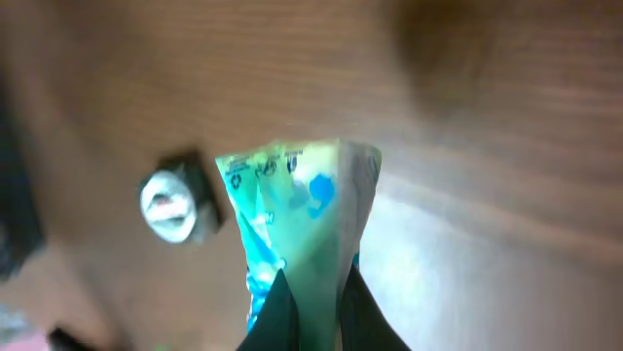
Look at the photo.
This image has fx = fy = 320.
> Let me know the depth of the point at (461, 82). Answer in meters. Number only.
0.164
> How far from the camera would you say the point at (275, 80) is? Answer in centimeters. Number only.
21.2
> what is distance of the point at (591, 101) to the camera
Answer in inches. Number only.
5.6
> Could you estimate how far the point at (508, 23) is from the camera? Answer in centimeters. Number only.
14.8
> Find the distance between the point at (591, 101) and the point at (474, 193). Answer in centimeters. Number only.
6.7
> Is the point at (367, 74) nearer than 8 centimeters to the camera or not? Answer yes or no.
No.
